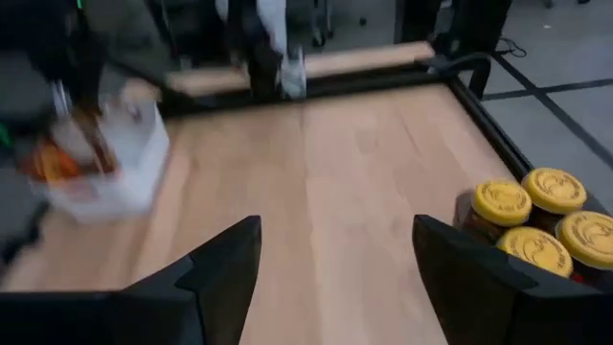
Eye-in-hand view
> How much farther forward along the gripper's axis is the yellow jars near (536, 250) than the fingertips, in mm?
Looks like 117 millimeters.
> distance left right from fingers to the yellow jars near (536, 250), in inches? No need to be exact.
Around 7 inches to the right.
